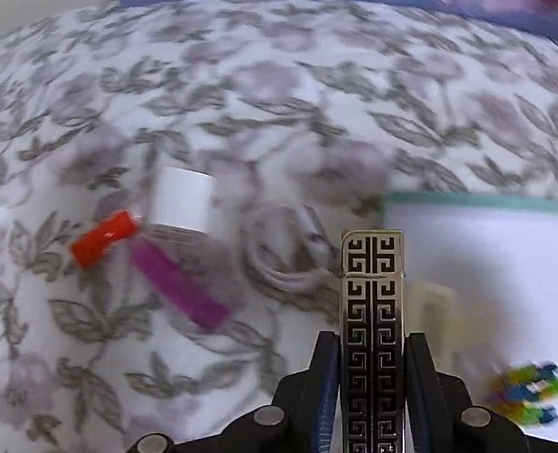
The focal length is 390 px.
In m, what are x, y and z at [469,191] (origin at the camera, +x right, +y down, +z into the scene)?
(0.141, -0.027, 0.261)

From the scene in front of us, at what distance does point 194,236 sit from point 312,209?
82mm

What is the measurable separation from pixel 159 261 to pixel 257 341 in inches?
3.25

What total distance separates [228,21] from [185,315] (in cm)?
30.8

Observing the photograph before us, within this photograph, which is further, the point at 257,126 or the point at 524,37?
the point at 524,37

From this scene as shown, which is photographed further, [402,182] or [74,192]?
[74,192]

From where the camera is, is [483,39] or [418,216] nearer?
[418,216]

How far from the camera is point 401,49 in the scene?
33.8cm

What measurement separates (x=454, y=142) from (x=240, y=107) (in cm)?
17.7

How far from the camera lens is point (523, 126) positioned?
29.0cm

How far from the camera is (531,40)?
0.354 m

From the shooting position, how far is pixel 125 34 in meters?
0.385

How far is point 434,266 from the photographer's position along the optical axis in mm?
236

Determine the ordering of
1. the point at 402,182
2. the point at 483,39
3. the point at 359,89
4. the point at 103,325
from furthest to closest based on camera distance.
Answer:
the point at 483,39 → the point at 359,89 → the point at 402,182 → the point at 103,325

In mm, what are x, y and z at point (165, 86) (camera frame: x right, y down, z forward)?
(-111, -129, 333)

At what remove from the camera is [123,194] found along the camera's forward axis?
28.3cm

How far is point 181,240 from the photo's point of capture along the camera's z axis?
25.9cm

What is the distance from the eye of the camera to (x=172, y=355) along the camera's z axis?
0.743 ft

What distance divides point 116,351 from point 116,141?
0.171 meters

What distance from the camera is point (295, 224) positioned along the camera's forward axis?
0.853 ft

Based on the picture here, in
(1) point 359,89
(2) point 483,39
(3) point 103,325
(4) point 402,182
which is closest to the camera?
(3) point 103,325

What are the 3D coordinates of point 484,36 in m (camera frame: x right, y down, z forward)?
(0.220, -0.222, 0.353)

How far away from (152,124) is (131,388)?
20.8 centimetres
